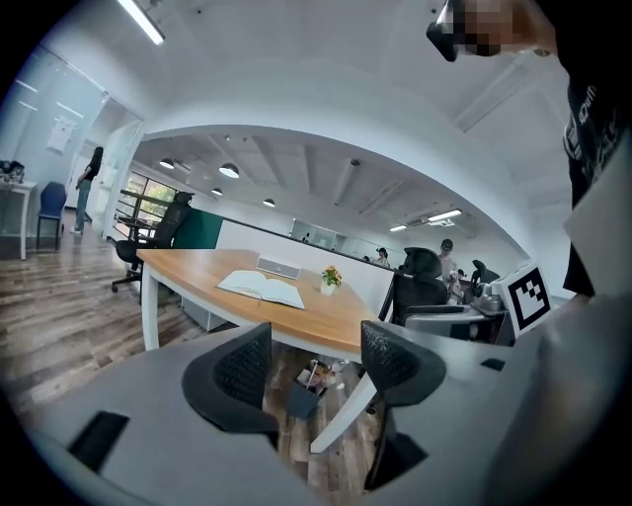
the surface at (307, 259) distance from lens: 1103 mm
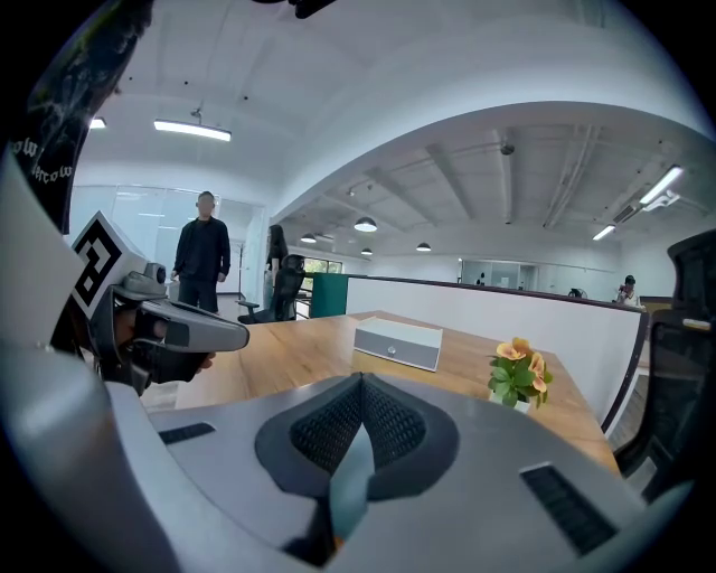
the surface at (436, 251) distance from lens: 3704 mm
